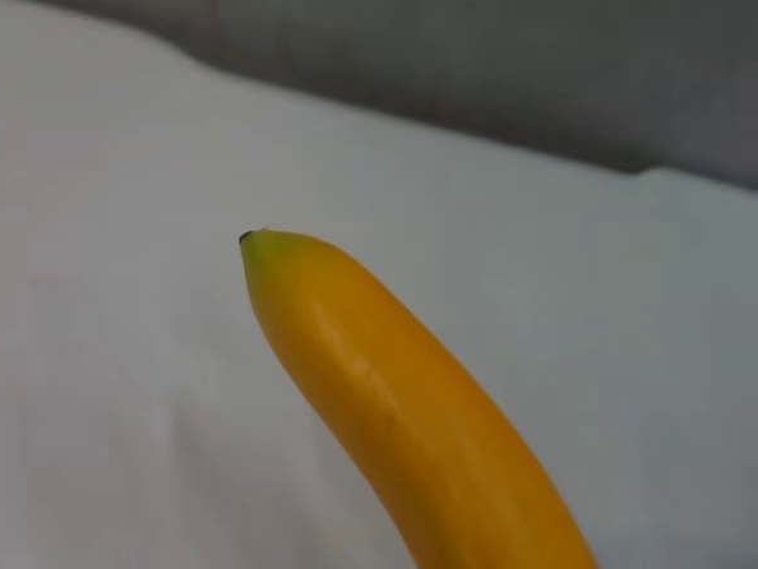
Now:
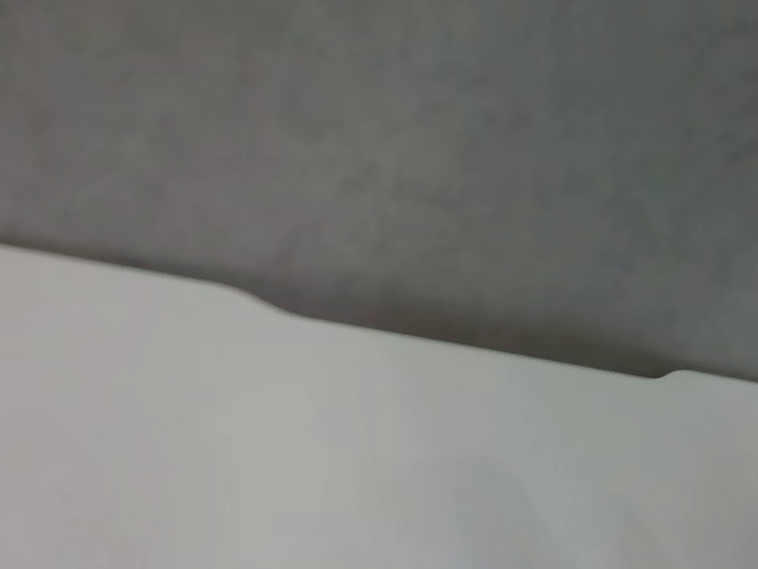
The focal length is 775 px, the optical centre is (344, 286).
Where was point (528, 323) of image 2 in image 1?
[517, 95]
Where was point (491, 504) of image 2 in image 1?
[446, 281]
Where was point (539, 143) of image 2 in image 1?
out of view
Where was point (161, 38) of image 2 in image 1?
out of view
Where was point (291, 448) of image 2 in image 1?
[213, 207]
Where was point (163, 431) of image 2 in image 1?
[53, 176]
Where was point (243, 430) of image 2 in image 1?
[154, 183]
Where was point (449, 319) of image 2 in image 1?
[425, 86]
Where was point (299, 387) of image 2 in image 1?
[231, 142]
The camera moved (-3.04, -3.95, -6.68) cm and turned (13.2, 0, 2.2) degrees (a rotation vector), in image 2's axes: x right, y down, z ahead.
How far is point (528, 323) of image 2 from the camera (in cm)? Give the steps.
Match in image 1: (517, 95)
Lens distortion: small
Corrected for the turn = (517, 95) rotated by (-13.2, 0, -2.2) degrees = (508, 271)
Disparity in y = 271 - 323 = -52 px
Pixels from centre = 271 - 286 = -15 px
Depth = (focal length * move down - pixels from centre * move ahead) / disparity = (775 * (-3.95) - (-15) * (-6.68)) / (-52) = (-3061.25 - 100.2) / (-52) = -3161.45 / (-52) = 60.8 cm
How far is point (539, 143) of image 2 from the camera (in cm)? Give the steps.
Match in image 1: out of view, so can't triangulate
Estimated depth ~ 51.7 cm
